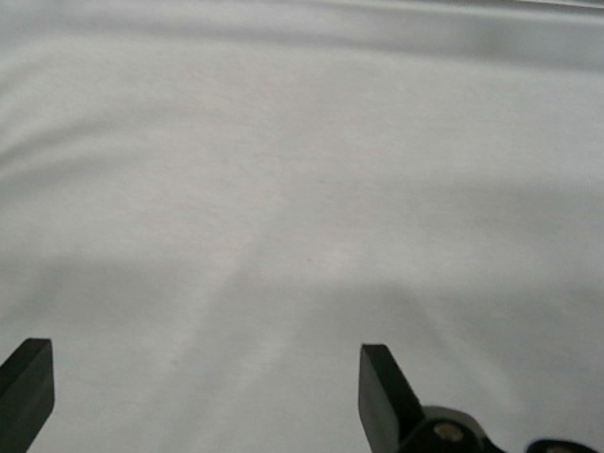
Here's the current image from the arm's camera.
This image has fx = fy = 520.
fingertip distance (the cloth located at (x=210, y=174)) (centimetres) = 16.2
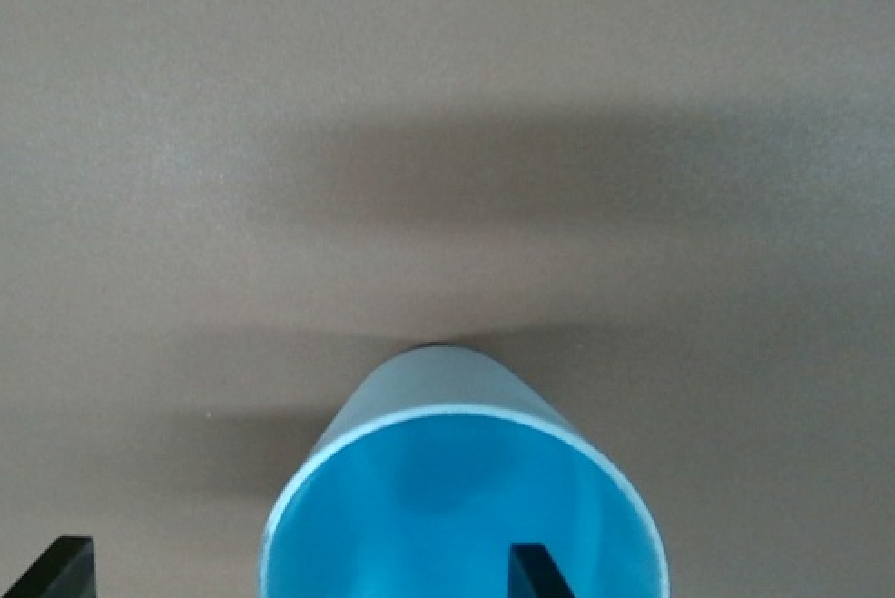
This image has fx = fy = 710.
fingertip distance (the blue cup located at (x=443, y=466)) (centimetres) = 6.3
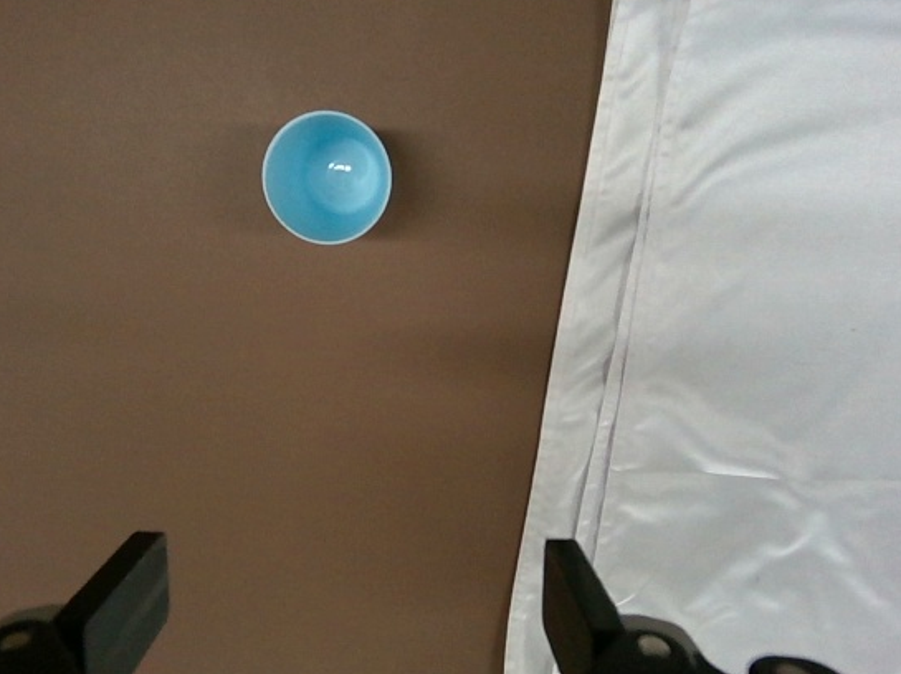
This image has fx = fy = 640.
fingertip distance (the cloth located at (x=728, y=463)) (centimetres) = 42.4
